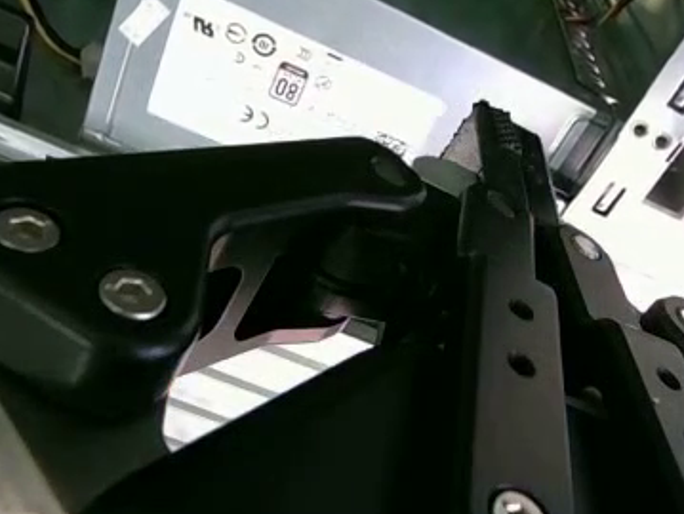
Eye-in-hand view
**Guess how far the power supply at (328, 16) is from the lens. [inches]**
8.0

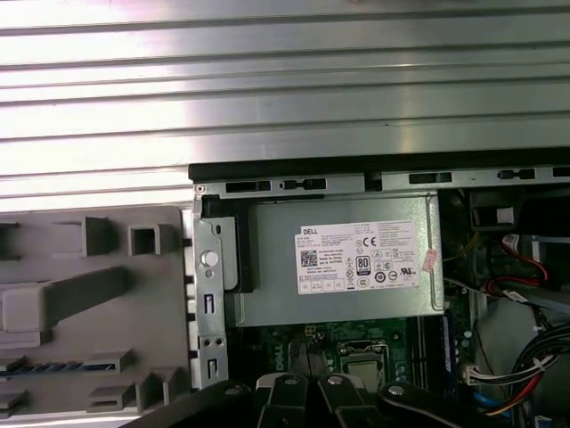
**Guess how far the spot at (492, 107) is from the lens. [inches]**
15.3

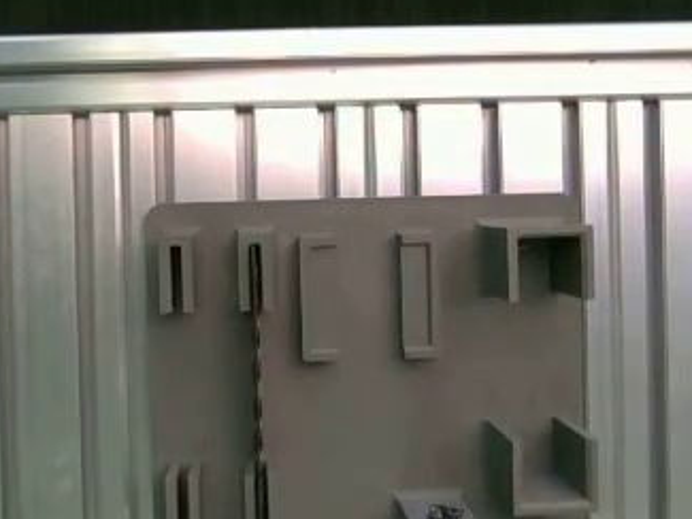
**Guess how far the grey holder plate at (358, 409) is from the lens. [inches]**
16.2

